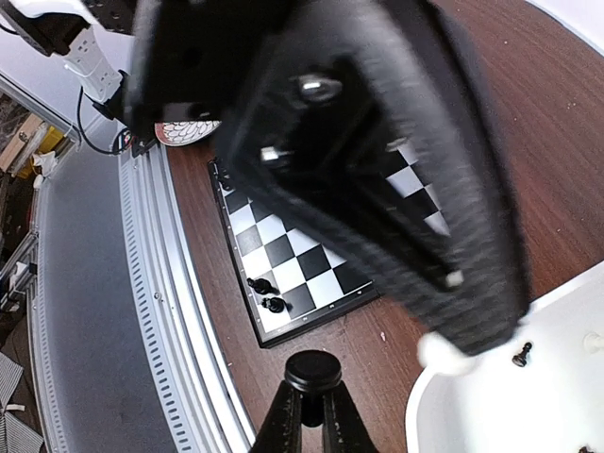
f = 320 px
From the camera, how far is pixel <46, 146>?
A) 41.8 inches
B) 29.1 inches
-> B
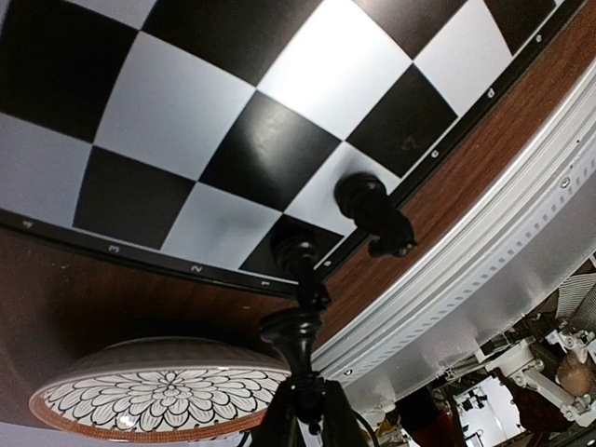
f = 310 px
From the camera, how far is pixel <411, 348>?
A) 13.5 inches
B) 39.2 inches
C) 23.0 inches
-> A
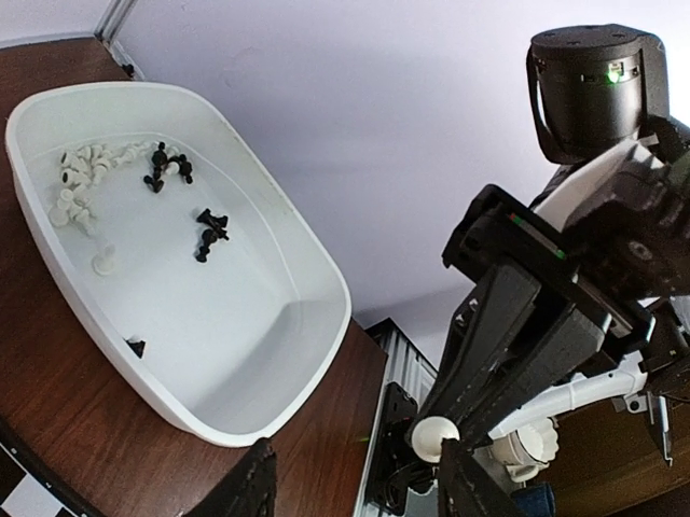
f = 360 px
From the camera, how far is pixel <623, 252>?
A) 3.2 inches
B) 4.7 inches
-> A
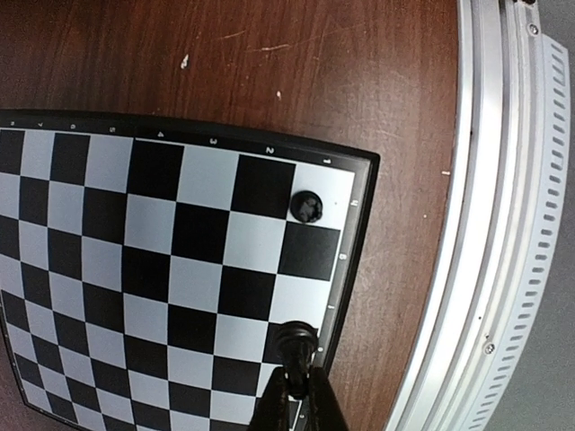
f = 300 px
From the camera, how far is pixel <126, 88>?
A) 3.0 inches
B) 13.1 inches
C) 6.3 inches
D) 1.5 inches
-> C
